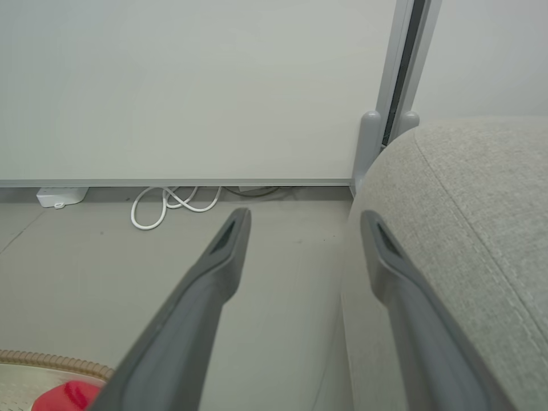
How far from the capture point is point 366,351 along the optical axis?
8.78 inches

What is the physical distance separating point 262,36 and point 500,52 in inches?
16.74

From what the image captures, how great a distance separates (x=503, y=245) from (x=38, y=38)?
68.2cm

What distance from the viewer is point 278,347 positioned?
42.9cm

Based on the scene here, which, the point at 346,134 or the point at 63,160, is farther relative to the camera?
the point at 63,160

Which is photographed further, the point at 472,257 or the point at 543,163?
the point at 543,163

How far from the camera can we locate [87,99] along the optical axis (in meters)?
0.541

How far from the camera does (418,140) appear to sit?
0.243 m

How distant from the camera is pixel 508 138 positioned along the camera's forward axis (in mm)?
194

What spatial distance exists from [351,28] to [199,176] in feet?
1.376

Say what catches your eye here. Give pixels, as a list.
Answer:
- white cable [173, 203]

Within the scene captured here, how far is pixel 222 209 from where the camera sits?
2.252 ft

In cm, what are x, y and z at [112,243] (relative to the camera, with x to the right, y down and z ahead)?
(-33.3, 7.9, 61.3)

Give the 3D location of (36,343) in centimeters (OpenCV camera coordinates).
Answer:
(-36.4, 21.2, 45.3)

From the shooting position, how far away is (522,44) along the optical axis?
16.95 inches

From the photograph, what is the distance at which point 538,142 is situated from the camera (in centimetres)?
18.2

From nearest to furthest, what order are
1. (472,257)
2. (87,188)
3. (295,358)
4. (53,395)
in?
(472,257)
(53,395)
(295,358)
(87,188)

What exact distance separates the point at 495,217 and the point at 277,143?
474 mm
